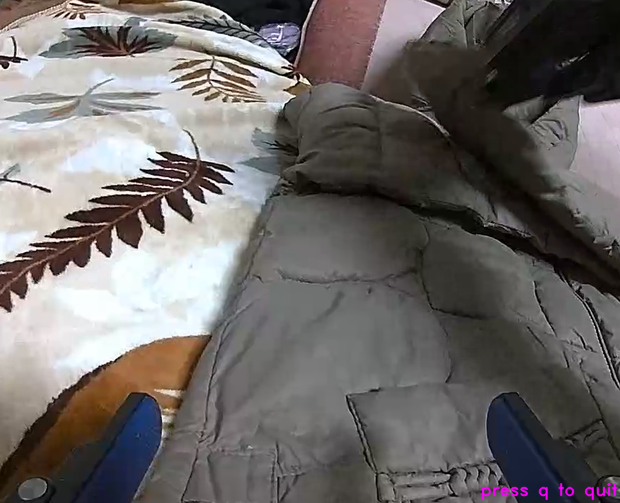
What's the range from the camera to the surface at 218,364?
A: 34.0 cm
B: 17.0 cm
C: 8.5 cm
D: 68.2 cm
B
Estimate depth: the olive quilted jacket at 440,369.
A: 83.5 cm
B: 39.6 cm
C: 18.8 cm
C
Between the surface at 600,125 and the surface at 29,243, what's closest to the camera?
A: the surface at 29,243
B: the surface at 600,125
A
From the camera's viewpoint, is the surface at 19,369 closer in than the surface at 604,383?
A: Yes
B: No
A
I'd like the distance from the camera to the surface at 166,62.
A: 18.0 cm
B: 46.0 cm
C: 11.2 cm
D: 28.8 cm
B
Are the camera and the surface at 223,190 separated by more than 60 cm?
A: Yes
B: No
B
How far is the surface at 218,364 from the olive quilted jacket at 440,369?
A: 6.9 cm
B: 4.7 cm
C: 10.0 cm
C
